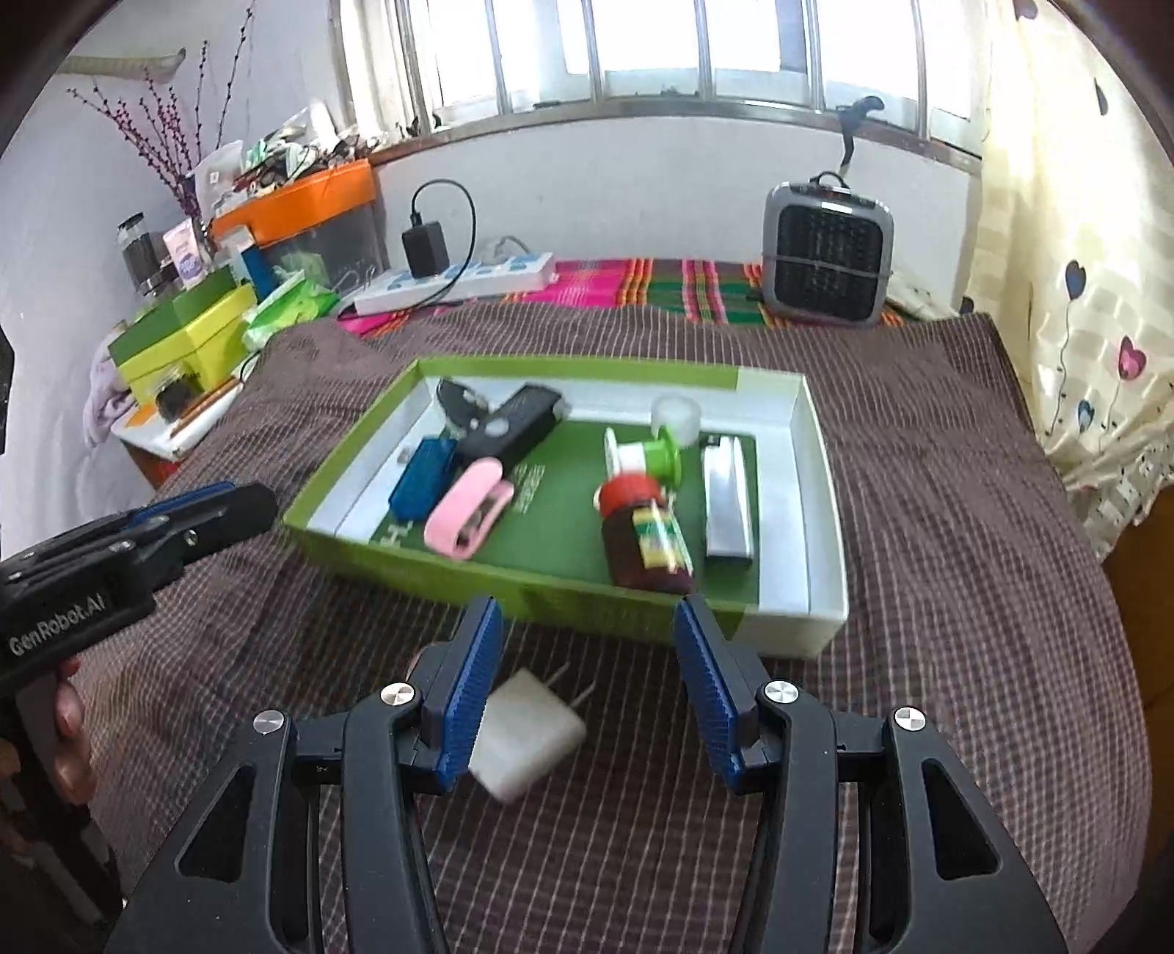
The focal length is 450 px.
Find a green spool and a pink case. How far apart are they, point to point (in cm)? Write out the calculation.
Green spool: at (661, 456), depth ≈ 20.1 cm
Pink case: at (470, 514), depth ≈ 19.0 cm
Gap across the image ≈ 8.7 cm
Depth gap = 20.1 − 19.0 = 1.1 cm
Straight-line distance = √(gap across the image² + depth gap²) = √(8.7² + 1.1²) = 8.8 cm
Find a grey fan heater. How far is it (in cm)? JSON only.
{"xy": [826, 254], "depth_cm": 30.3}
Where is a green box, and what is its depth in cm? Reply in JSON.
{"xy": [514, 588], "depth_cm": 15.5}
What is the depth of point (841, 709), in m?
0.138
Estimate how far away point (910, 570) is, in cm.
17.4
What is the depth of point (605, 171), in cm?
48.1
